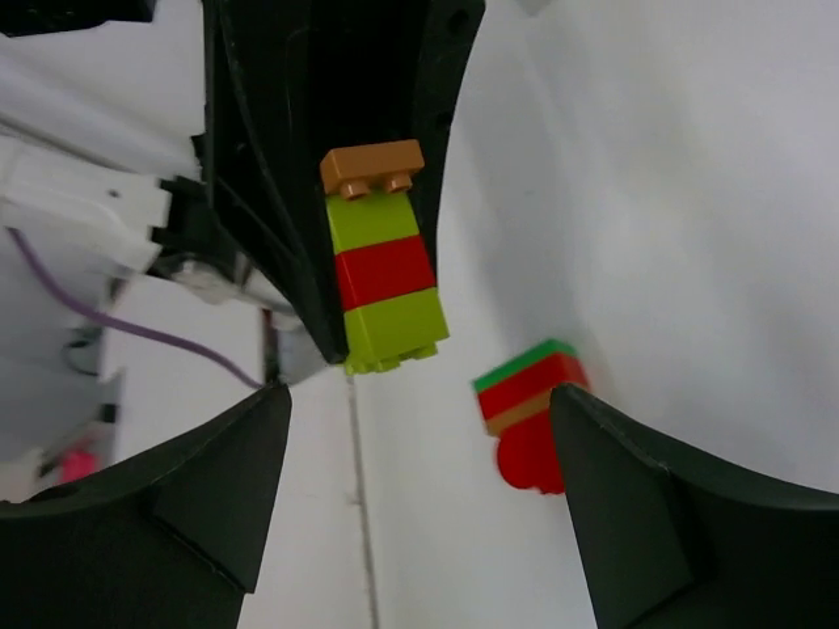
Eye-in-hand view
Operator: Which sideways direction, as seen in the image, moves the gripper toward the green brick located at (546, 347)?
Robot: right
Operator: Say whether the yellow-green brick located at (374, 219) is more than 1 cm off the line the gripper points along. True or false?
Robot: true
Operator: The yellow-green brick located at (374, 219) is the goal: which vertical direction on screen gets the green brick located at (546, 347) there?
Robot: up
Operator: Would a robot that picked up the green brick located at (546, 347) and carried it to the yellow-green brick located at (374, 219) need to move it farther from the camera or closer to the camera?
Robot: closer
